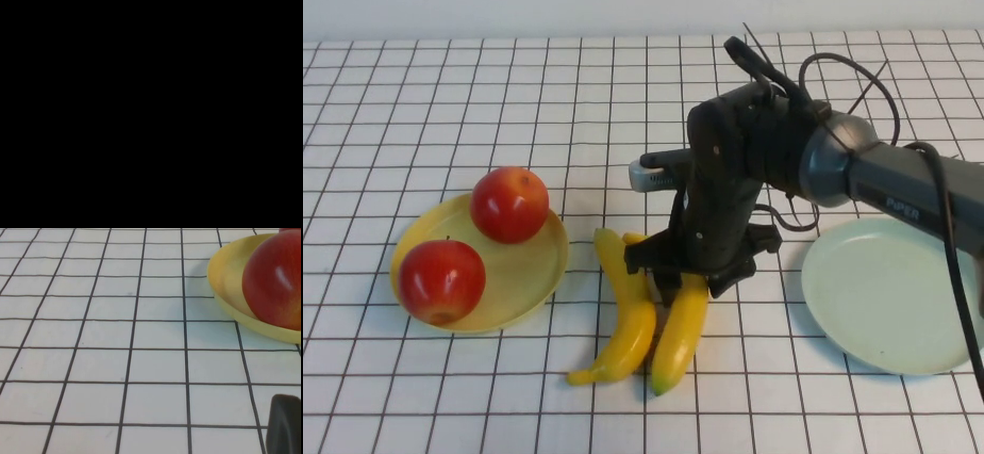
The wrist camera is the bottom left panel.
In terms of distance to the camera, between the yellow plate near (227,275) and pixel (52,251) the larger belongs to pixel (52,251).
The straight-line distance between pixel (99,285) and the yellow plate near (227,275) is 13.7 cm.
Of pixel (291,448) and pixel (41,409), the more distant from the viewpoint is pixel (41,409).
